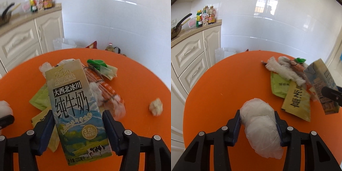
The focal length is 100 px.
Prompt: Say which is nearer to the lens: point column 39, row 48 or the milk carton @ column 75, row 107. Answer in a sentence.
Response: From the camera's viewpoint, the closer of point column 39, row 48 and the milk carton @ column 75, row 107 is the milk carton @ column 75, row 107.

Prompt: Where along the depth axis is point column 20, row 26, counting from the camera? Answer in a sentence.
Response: The camera sees point column 20, row 26 at a depth of 21.8 inches.

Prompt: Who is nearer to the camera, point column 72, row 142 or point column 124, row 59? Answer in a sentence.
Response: Of point column 124, row 59 and point column 72, row 142, the one nearer the lens is point column 72, row 142.

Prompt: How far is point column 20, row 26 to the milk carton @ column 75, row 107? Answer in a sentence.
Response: Measured point to point, point column 20, row 26 and the milk carton @ column 75, row 107 are 30.8 inches apart.

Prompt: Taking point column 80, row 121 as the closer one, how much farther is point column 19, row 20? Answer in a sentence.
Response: Compared with point column 80, row 121, point column 19, row 20 is farther from the lens by 17.5 inches.

